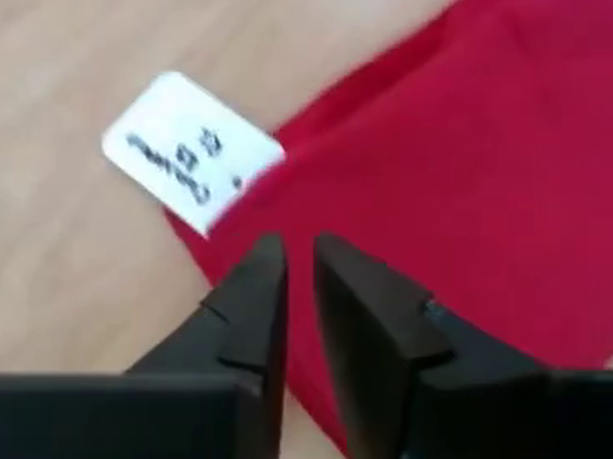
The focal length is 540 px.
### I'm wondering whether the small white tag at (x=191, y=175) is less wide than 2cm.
no

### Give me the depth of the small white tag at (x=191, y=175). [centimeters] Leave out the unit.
18.0

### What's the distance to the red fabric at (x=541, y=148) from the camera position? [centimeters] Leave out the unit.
19.3

